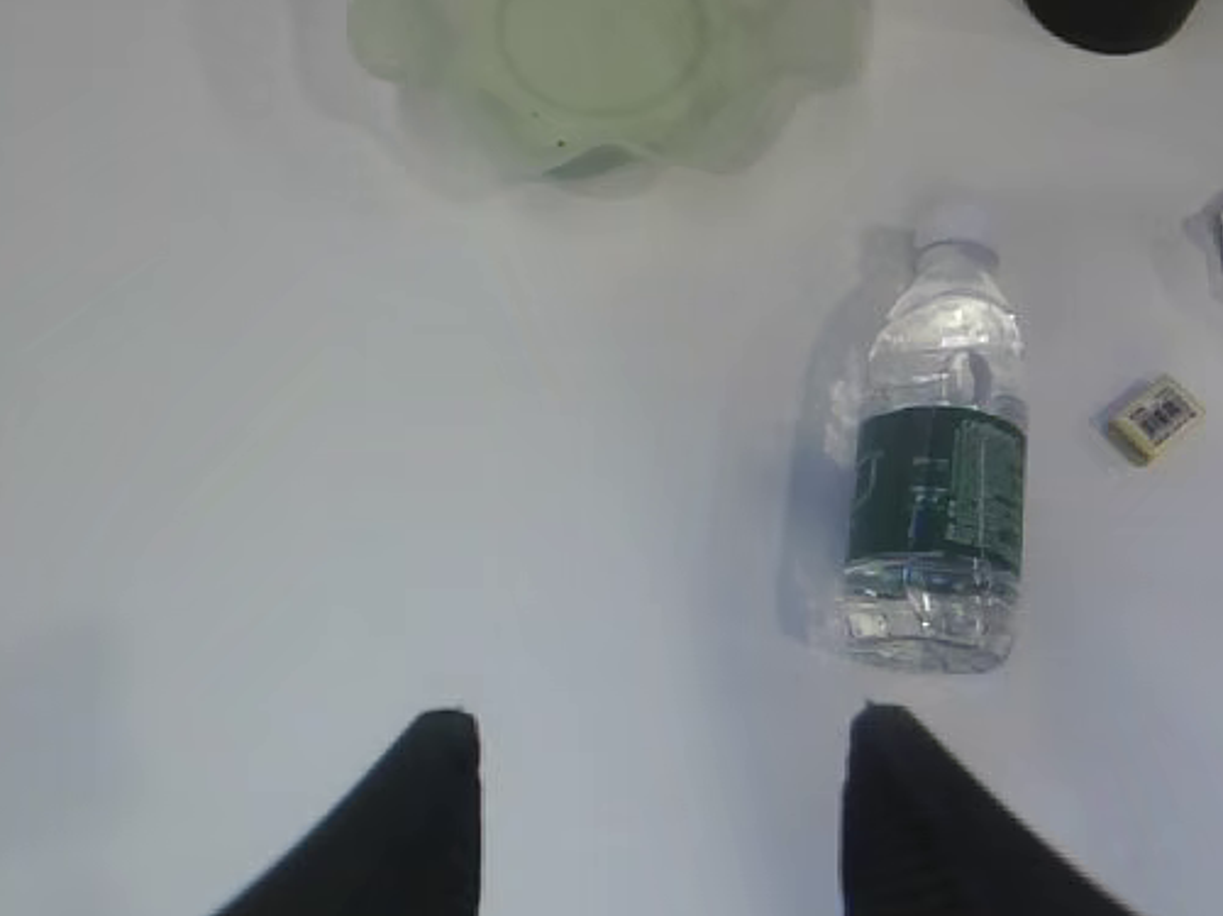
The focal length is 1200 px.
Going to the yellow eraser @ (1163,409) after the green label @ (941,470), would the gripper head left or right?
right
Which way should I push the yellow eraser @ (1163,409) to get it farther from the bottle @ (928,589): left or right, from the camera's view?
right
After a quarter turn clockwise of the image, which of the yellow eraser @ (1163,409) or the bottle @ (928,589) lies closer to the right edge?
the yellow eraser
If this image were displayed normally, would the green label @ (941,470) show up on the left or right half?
right
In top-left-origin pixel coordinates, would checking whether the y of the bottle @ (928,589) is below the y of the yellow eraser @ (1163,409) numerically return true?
no
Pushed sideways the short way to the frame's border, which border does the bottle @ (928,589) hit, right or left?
right
